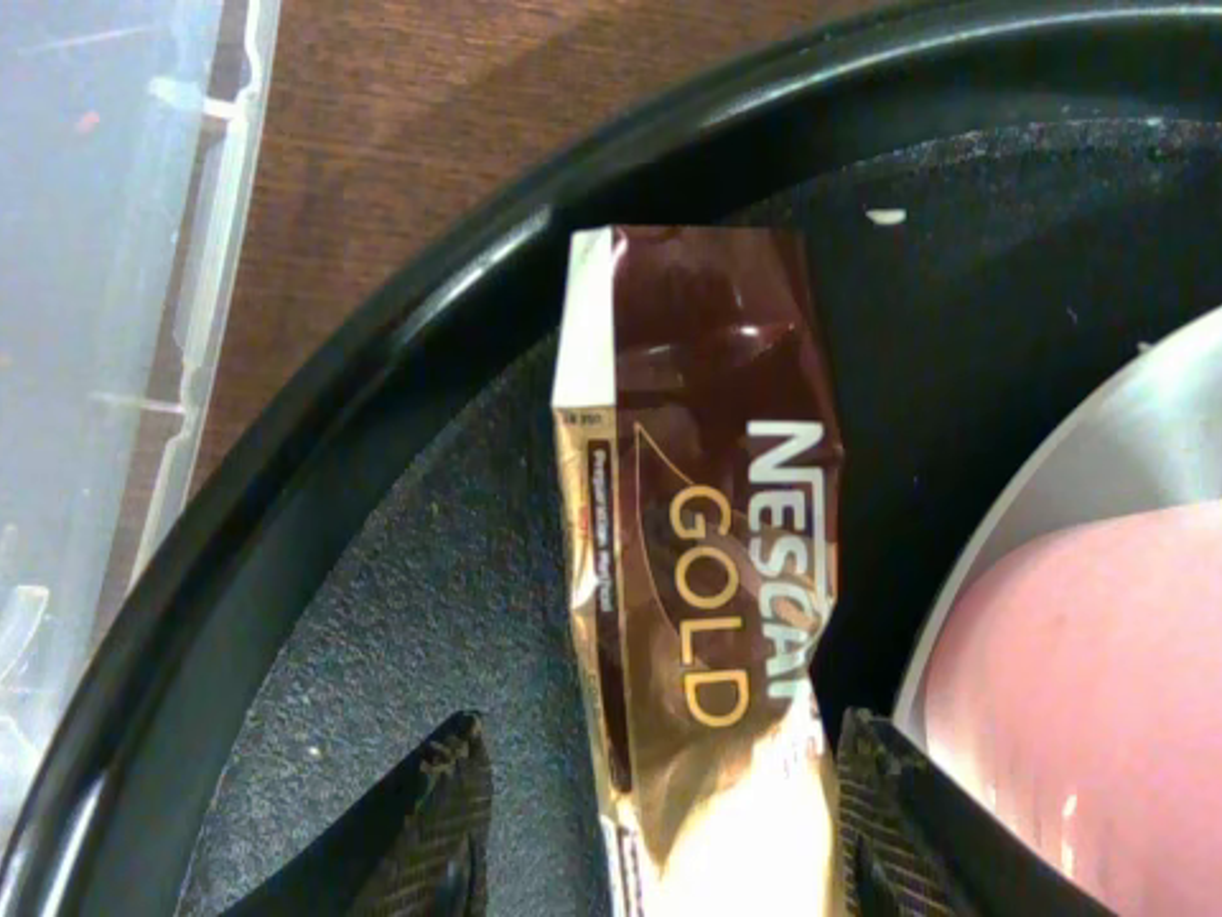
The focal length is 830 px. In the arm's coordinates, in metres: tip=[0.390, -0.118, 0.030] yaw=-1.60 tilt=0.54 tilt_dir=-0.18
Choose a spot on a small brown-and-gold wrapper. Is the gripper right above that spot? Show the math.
Small brown-and-gold wrapper: at (701, 454)
Going straight down, the gripper lands at: (658, 734)
Offset right in the image: about 0.004 m
Offset up in the image: about 0.035 m
Image right, in the arm's axes = (cos(yaw), sin(yaw)) = (cos(-1.60), sin(-1.60)) = (-0.029, -1.000)
Image up, in the arm's axes = (-sin(yaw), cos(yaw)) = (1.000, -0.029)
Move = offset right * image right + offset up * image up = 0.004 * (-0.029, -1.000) + 0.035 * (1.000, -0.029) = (0.035, -0.005) m
Target = tip + move = (0.390, -0.118) + (0.035, -0.005) = (0.425, -0.123) m
Distance to move = sqrt(0.035^2 + (-0.005)^2) = 0.035 m
Lined up (within 0.02 m)? 0.035 >= 0.02, so no
